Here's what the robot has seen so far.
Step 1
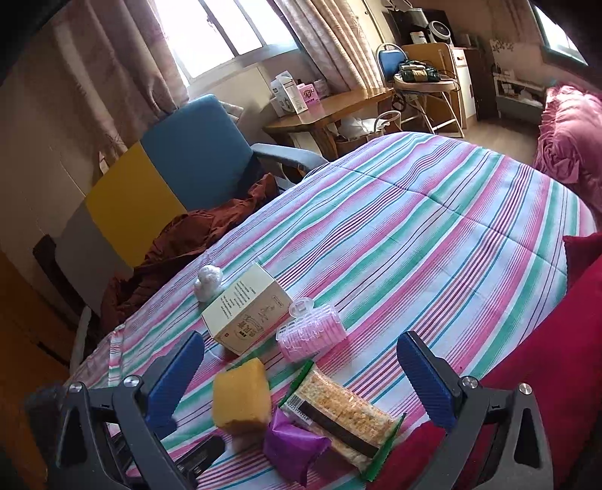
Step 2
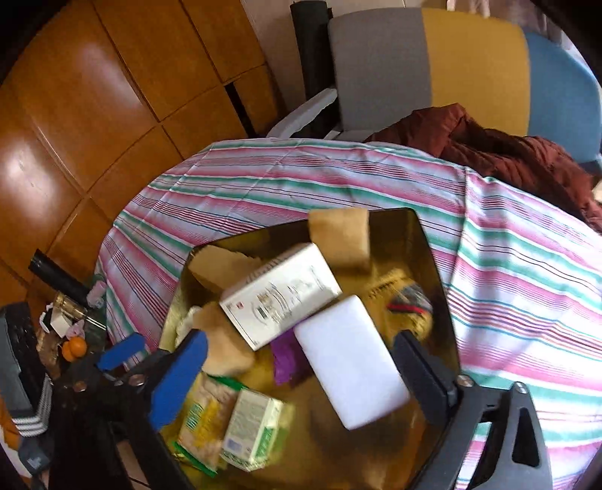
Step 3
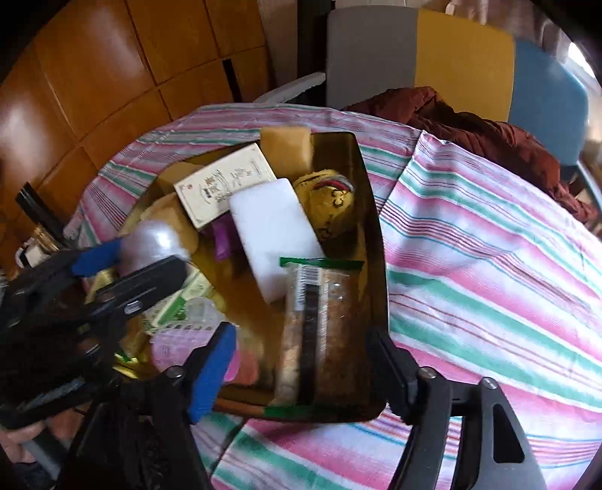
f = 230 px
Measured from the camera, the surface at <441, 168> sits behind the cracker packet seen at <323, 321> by 12.6 centimetres.
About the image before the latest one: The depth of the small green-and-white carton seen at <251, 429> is 15.1 centimetres.
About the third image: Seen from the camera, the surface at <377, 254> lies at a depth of 15.1 centimetres.
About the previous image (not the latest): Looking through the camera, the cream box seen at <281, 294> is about 19.6 centimetres away.
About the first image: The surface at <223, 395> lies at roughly 19.6 centimetres from the camera.
